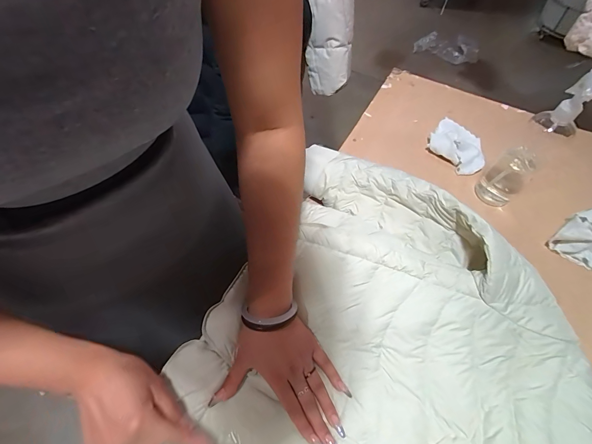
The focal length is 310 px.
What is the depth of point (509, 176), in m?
0.541
